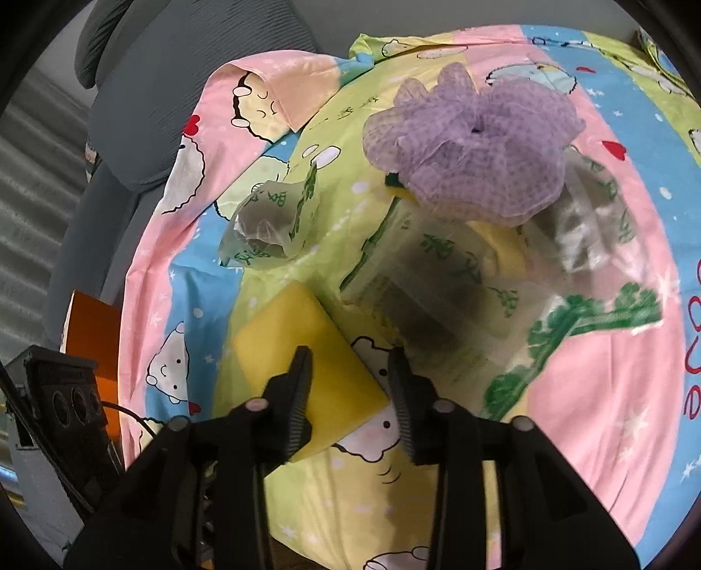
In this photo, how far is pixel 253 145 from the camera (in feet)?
0.980

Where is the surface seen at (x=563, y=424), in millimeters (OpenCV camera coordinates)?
(100, 65, 85)

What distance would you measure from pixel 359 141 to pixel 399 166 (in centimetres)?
13.1

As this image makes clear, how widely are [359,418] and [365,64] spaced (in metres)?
0.466

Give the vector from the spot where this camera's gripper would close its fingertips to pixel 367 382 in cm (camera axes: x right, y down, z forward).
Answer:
(0.7, 1.4, 0.5)

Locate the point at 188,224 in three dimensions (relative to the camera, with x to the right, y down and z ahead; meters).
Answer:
(-0.202, -0.076, 0.283)

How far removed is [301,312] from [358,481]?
10.3 centimetres

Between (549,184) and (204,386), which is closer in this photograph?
(549,184)

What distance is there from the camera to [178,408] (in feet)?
0.660

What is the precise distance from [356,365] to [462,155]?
0.376 feet

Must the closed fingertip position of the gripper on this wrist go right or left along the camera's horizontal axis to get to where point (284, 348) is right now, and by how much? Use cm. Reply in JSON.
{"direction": "left", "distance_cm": 3.9}

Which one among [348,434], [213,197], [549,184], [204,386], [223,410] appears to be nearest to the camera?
[549,184]

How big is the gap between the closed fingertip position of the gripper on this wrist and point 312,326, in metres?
0.032

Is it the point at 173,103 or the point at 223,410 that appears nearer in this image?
the point at 223,410

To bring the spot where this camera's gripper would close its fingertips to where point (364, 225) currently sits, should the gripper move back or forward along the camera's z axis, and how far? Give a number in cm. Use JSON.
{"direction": "forward", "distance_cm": 5.5}

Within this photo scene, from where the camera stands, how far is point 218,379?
0.206m

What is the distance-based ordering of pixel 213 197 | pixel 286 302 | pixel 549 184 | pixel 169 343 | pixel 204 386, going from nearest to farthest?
pixel 549 184
pixel 286 302
pixel 204 386
pixel 169 343
pixel 213 197

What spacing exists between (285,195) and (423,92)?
10.6 centimetres

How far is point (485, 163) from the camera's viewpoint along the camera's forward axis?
92 millimetres

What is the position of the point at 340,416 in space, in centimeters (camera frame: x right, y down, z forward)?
(-0.6, 6.7, 12.7)

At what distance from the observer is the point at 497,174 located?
0.088m

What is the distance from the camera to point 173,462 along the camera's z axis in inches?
1.99

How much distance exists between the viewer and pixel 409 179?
4.70 inches

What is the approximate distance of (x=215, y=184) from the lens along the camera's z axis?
284 millimetres

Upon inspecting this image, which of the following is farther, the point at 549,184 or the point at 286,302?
the point at 286,302

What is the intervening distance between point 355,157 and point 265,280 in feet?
0.432

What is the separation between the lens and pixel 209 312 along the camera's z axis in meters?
0.240
